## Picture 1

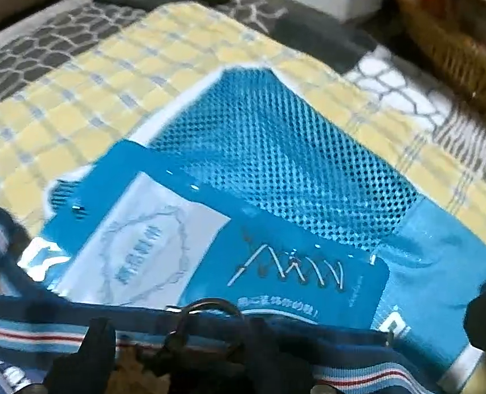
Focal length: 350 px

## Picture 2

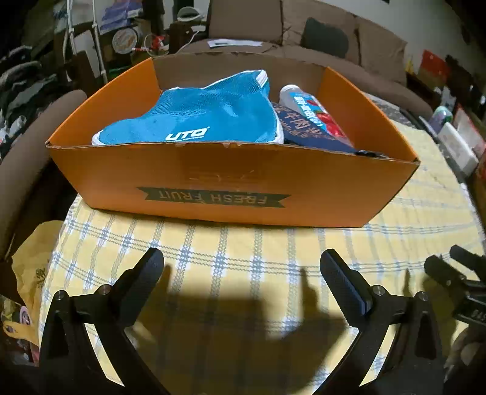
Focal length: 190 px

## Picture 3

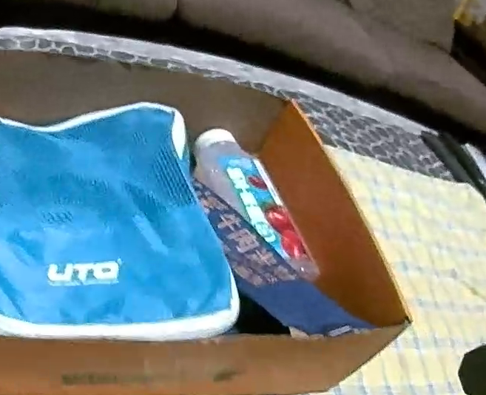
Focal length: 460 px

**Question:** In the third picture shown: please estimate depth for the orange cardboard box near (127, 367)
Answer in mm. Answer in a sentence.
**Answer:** Measured from the camera, the orange cardboard box near (127, 367) is 196 mm away.

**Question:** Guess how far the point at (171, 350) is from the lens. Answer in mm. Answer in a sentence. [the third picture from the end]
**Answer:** The camera sees the point at (171, 350) at a depth of 119 mm.

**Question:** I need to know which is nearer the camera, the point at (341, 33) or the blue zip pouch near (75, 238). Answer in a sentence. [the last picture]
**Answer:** Of the point at (341, 33) and the blue zip pouch near (75, 238), nearest the camera position is the blue zip pouch near (75, 238).

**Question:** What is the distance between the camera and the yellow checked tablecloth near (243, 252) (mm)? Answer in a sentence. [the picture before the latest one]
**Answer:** The distance from the camera to the yellow checked tablecloth near (243, 252) is 143 mm.

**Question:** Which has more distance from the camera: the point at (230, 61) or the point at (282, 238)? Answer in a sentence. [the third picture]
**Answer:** Of the point at (282, 238) and the point at (230, 61), the more remote from the camera is the point at (230, 61).

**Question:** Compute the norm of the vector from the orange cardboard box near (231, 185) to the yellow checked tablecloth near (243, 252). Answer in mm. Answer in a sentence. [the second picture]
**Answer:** A straight line from the orange cardboard box near (231, 185) to the yellow checked tablecloth near (243, 252) would be 62 mm long.

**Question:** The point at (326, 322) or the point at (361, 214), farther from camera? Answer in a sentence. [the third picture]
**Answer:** Checking the point at (326, 322) against the point at (361, 214), the farther from the camera turns out to be the point at (361, 214).

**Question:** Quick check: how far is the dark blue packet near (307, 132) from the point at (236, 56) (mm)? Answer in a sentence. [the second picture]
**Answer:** The dark blue packet near (307, 132) and the point at (236, 56) sit about 193 mm from each other.

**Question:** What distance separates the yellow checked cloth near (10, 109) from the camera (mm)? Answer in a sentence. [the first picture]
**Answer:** From the lens, the yellow checked cloth near (10, 109) is about 241 mm away.

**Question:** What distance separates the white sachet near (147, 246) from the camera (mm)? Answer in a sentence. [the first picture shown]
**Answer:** The white sachet near (147, 246) lies at roughly 164 mm from the camera.

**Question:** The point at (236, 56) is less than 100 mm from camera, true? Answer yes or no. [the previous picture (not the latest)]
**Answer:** no

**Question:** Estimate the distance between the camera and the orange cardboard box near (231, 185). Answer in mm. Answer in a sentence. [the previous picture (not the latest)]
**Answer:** The distance from the camera to the orange cardboard box near (231, 185) is 108 mm.

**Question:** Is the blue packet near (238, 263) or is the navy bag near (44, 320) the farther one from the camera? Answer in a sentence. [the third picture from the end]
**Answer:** As for the blue packet near (238, 263) and the navy bag near (44, 320), the farther away is the blue packet.

